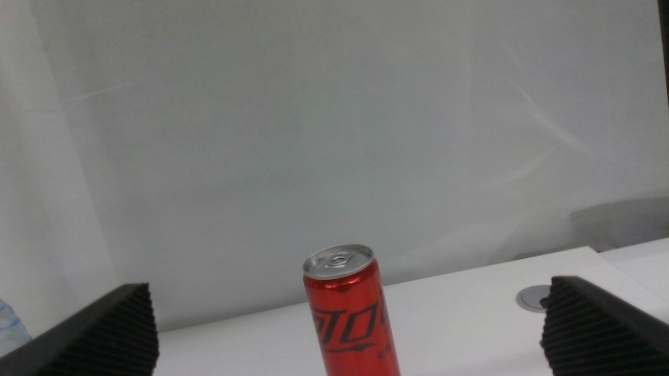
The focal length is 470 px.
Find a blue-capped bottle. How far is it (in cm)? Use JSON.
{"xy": [15, 335], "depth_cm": 61.6}
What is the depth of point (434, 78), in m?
0.56
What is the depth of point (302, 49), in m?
0.54
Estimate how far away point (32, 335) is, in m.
0.61
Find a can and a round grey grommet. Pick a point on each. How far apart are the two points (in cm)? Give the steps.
Can: pixel (342, 276), depth ≈ 30.2 cm
Round grey grommet: pixel (533, 297), depth ≈ 50.3 cm
Difference across the image ≈ 21.7 cm
Depth difference = 50.3 - 30.2 = 20.1 cm
Distance = √(difference across the image² + depth difference²) = √(21.7² + 20.1²) = 29.6 cm
